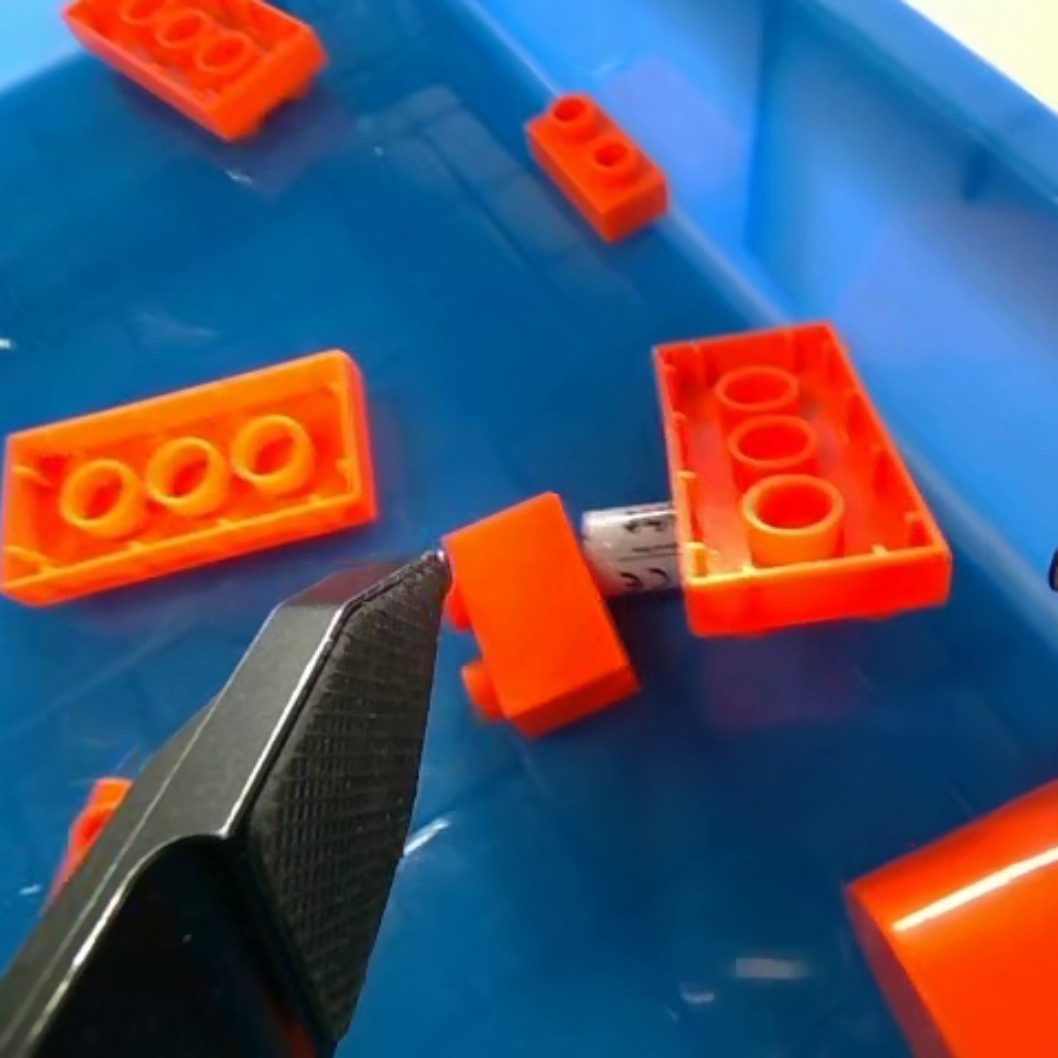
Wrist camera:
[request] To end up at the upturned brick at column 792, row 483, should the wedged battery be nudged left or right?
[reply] right
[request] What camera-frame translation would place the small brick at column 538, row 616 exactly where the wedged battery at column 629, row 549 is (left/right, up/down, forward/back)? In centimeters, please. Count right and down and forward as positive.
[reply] 1.4, -1.0, 0.8
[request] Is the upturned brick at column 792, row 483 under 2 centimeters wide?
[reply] no
